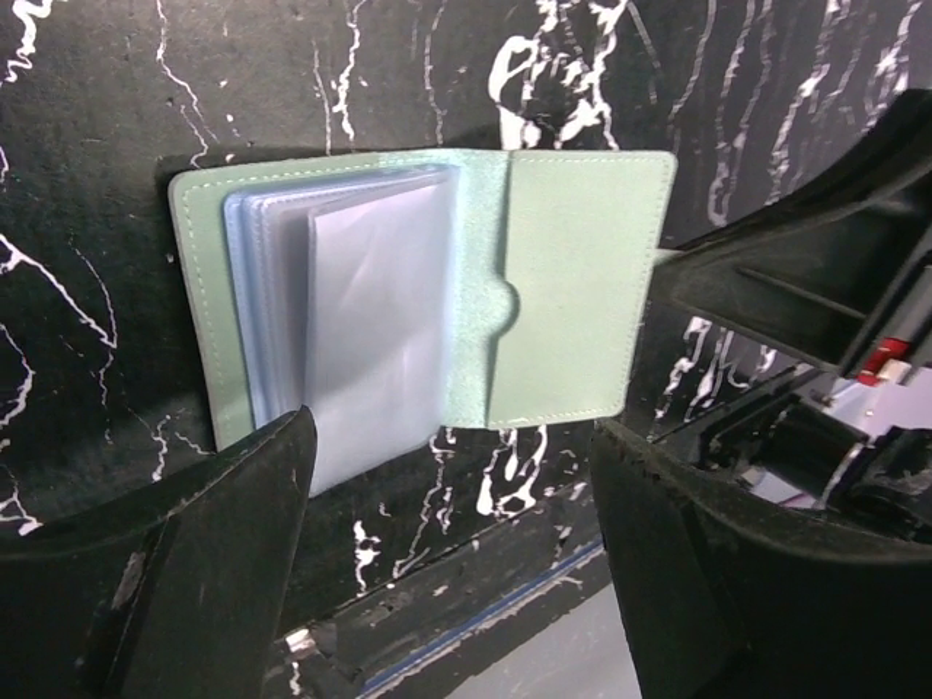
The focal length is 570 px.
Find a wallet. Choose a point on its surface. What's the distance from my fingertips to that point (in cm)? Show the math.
Where the fingertips would meet: at (448, 426), depth ≈ 14.9 cm
Wallet: at (412, 291), depth ≈ 17.7 cm
Ahead = object depth - fingertip depth = 17.7 - 14.9 = 2.8 cm
Right of the fingertips ≈ -1.1 cm
Down from the fingertips ≈ -3.8 cm
Total distance = √(ahead² + right² + down²) = √(2.8² + (-1.1)² + (-3.8)²) = 4.8 cm
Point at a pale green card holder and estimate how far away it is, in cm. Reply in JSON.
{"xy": [558, 229], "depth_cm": 18.8}
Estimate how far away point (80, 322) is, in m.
0.137
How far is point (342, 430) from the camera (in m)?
0.182
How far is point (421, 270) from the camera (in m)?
0.176
